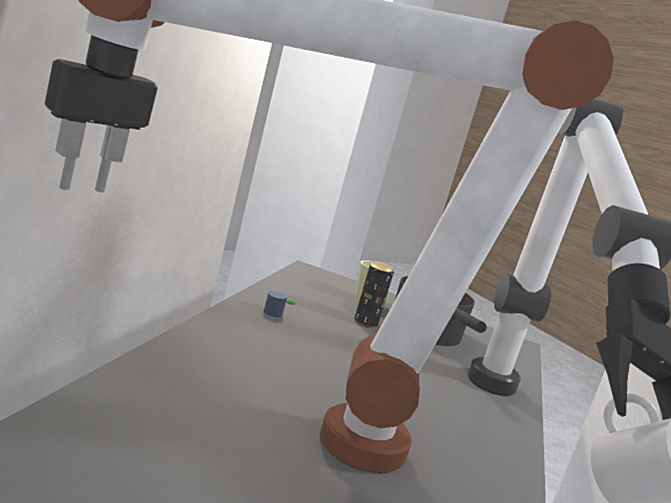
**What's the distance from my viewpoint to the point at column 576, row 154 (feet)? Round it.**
It's about 4 feet away.

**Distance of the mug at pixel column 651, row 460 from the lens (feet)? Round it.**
Looks like 2 feet.

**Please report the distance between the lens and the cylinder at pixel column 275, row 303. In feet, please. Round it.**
Estimated at 4 feet.

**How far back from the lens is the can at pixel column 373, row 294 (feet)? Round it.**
It's 4 feet away.

